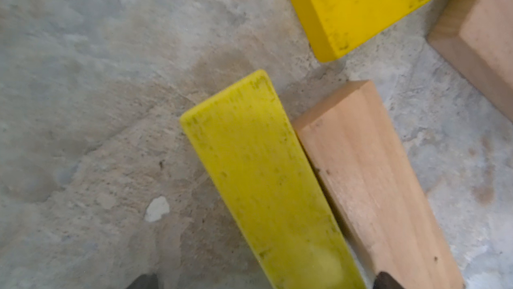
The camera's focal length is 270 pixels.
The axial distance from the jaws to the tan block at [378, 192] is 0.010 m.
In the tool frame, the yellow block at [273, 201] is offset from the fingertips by 0.003 m to the right, 0.034 m up and 0.000 m back.
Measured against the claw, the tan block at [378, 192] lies right.
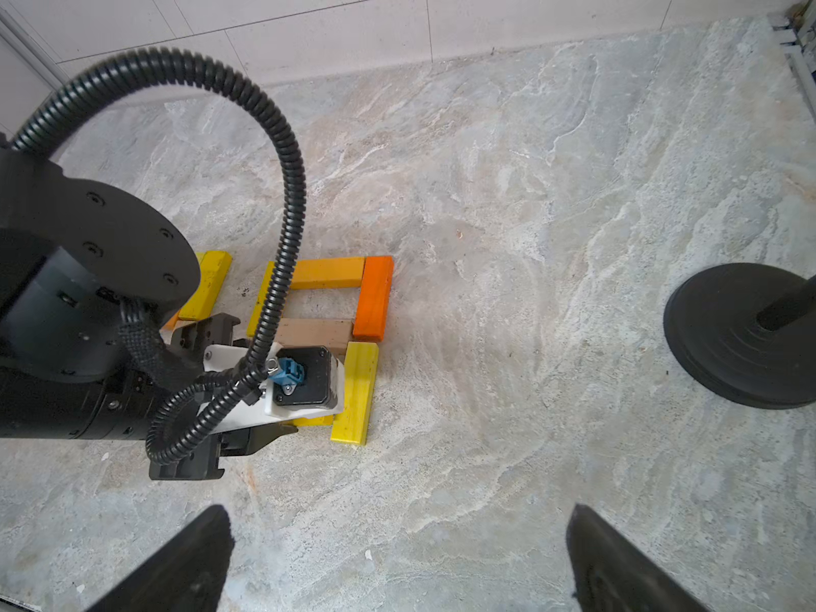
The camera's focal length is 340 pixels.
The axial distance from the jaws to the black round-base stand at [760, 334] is 0.172 m.
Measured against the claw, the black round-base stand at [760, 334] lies right.
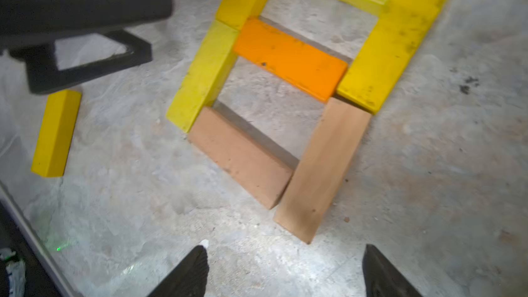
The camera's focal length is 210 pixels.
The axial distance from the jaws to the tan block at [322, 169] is 0.056 m.
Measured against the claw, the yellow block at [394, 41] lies right.
